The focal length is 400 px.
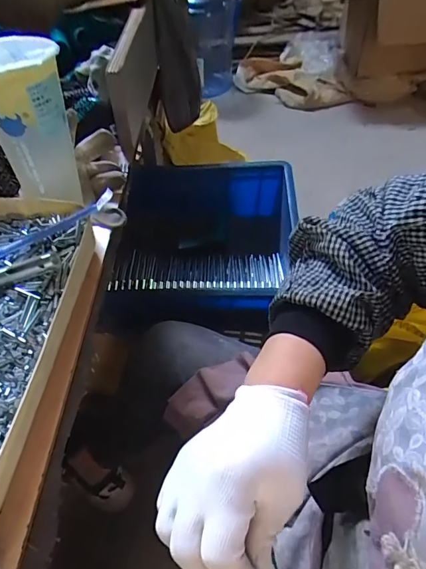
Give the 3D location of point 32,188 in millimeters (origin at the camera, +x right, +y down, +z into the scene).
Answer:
(-192, -102, 424)

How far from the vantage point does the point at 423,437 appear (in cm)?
22.9

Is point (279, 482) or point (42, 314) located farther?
point (42, 314)

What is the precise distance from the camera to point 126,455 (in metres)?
0.797

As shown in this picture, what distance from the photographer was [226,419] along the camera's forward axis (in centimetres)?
28.4

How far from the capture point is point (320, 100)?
1712 mm

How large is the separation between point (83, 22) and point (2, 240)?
0.523m

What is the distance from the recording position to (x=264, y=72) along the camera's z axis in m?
1.933

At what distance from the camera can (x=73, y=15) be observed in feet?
2.384

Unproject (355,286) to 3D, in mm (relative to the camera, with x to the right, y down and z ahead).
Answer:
(115, 2, 328)

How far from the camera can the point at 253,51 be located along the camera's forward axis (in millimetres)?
1898

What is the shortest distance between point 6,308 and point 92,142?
0.786 ft

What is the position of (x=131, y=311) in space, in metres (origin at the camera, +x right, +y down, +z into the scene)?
(-0.142, 0.047, 0.694)

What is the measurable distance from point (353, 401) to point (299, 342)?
0.658 feet

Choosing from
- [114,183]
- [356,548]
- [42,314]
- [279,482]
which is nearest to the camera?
[279,482]

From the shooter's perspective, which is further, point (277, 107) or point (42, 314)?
point (277, 107)

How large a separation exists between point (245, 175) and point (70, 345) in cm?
53.6

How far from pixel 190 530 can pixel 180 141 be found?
117.1cm

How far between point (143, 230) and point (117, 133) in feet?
0.859

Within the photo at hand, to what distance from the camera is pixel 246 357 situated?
1.645ft

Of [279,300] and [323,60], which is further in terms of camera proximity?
[323,60]

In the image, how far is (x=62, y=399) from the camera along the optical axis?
33.4 cm

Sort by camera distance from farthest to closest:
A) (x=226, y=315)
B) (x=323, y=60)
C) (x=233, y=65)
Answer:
(x=233, y=65)
(x=323, y=60)
(x=226, y=315)
